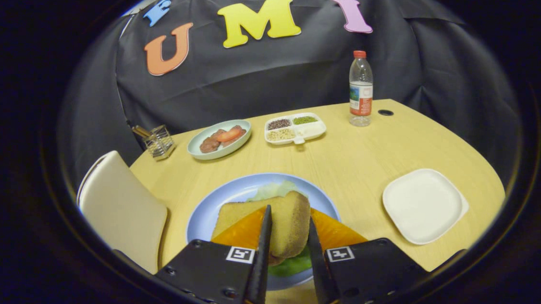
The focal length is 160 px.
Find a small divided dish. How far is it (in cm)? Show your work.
Pixel: (292, 132)
Endpoints: (264, 134), (324, 124)
Size in the image = sqrt((324 - 264)**2 + (134 - 124)**2) = 61 px
Physical size ~ 16.5 cm
Depth = focal length * physical size / size in the image = 160 * 16.5 / 61 = 43.3 cm
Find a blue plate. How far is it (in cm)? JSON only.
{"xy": [237, 190], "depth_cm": 22.7}
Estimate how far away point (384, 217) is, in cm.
15.7
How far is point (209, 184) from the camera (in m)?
0.270
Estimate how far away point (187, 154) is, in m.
0.398
